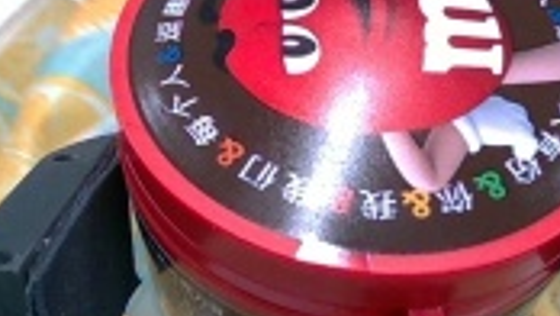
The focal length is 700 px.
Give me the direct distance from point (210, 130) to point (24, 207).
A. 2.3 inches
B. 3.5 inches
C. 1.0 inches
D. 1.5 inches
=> C. 1.0 inches
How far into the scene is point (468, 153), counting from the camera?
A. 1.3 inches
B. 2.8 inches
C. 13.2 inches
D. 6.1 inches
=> B. 2.8 inches
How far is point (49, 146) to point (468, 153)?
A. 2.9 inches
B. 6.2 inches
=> B. 6.2 inches
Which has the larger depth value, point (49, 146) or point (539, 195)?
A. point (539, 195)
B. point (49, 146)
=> B. point (49, 146)
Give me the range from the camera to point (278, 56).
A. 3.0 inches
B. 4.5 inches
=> A. 3.0 inches
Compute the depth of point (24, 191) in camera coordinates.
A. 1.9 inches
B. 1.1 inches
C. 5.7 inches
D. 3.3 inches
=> D. 3.3 inches
